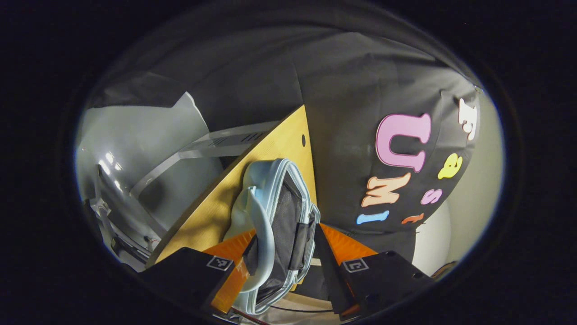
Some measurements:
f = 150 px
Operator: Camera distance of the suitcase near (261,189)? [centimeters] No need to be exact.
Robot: 17 centimeters
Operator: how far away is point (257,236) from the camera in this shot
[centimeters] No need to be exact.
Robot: 12 centimeters
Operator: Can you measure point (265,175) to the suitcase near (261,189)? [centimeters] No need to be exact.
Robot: 2 centimeters
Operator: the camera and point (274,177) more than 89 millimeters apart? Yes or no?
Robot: yes
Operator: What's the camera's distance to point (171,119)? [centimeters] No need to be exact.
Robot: 59 centimeters
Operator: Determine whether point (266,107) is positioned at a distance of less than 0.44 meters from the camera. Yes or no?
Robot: no
